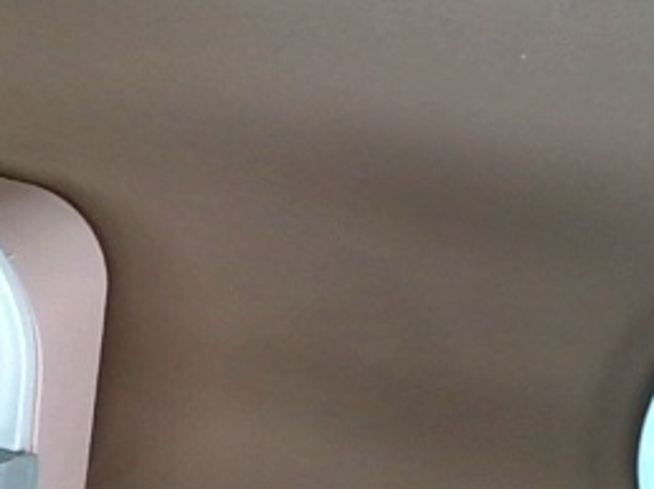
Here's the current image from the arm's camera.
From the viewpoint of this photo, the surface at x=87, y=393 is 46.5 cm away.
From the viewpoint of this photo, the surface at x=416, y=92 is 44.1 cm away.
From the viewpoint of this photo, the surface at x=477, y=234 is 44.9 cm away.
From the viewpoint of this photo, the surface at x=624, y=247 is 43.9 cm away.
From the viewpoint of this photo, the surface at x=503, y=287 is 45.3 cm away.
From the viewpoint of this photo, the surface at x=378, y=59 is 44.1 cm away.
